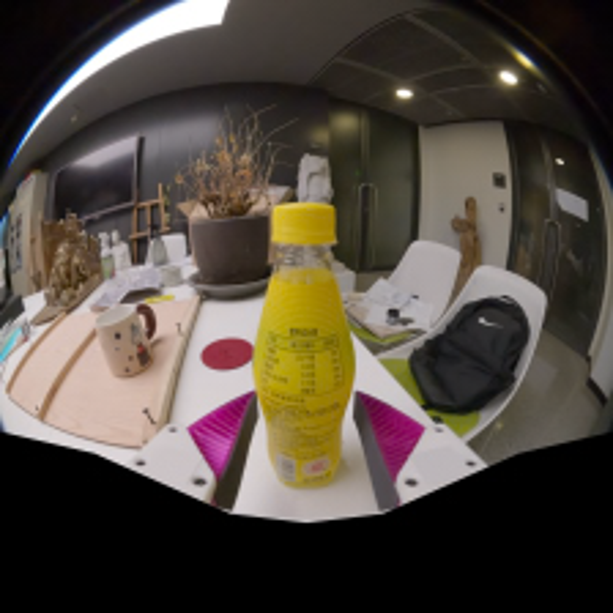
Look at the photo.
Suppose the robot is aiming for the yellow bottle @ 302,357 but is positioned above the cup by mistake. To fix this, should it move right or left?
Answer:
Right
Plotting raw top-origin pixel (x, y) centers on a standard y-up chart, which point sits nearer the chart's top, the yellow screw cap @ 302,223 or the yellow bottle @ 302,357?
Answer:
The yellow bottle
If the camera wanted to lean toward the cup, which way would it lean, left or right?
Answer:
Left
